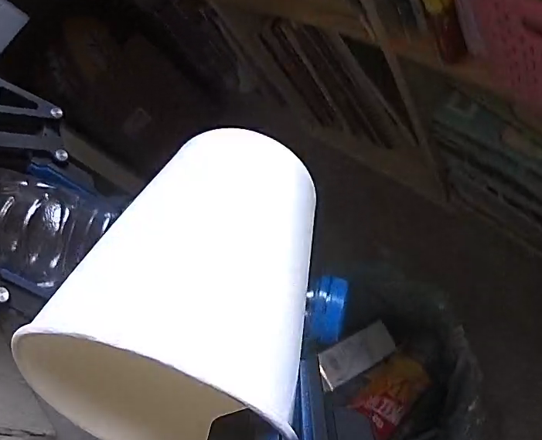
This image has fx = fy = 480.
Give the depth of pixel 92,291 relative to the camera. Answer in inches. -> 3.9 inches from the camera.
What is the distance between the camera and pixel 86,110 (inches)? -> Close to 32.4 inches.
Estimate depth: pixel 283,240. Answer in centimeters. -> Estimated at 13.4 centimeters.
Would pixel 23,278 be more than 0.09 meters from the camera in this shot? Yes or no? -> yes
